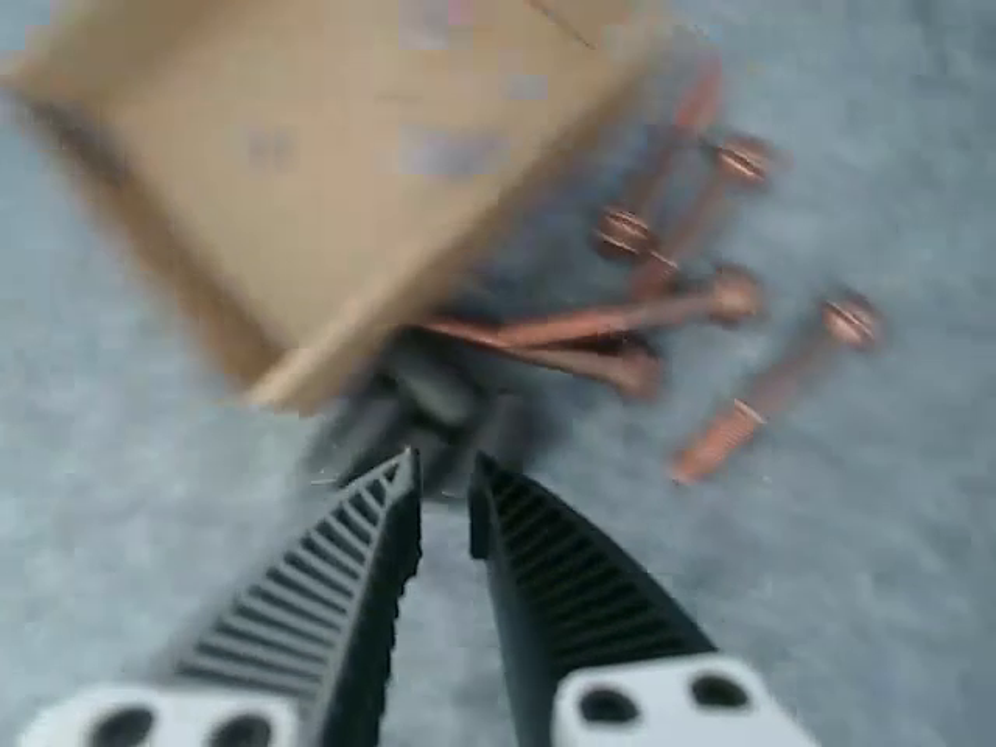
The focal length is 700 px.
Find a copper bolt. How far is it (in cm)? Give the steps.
Pixel: (852, 322)
Edges: (674, 462), (872, 306)
Size in the image = √((872 - 674)² + (462 - 306)²) = 252 px
Actual size ≈ 7.4 cm
Depth = focal length · actual size / size in the image = 700 · 7.4 / 252 = 20.6 cm
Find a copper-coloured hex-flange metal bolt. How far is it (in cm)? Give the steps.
Pixel: (744, 159)
Edges: (633, 277), (759, 139)
Size in the image = √((759 - 633)² + (277 - 139)²) = 187 px
Actual size ≈ 5.9 cm
Depth = focal length · actual size / size in the image = 700 · 5.9 / 187 = 22.1 cm
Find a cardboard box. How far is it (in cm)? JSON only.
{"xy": [305, 162], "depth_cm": 25.8}
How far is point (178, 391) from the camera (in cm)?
25.2
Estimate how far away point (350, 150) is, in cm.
25.5
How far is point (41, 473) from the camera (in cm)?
25.4
